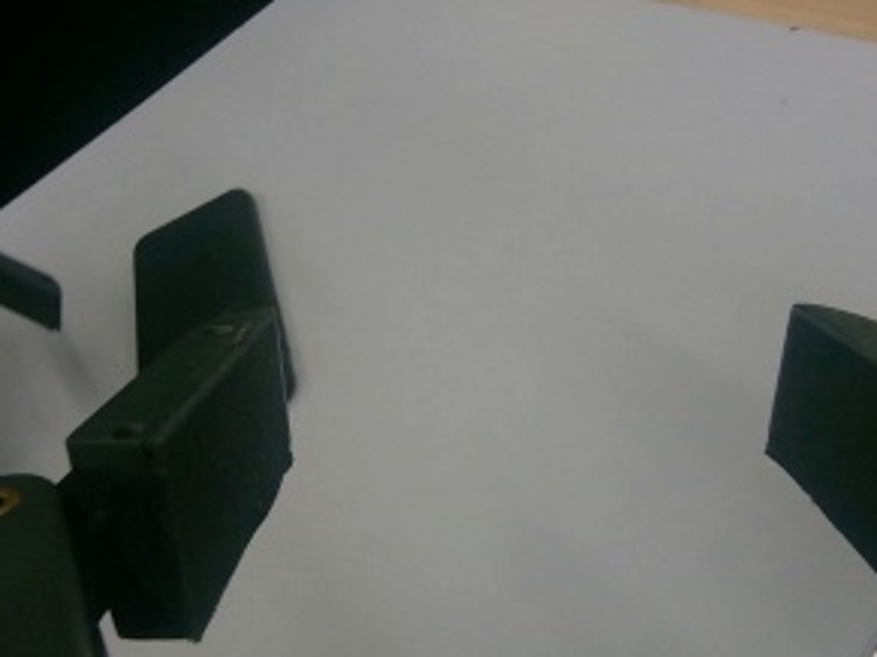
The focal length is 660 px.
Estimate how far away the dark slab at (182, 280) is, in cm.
36.3
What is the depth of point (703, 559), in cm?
20.6
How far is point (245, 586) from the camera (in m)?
0.25
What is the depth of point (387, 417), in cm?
27.4
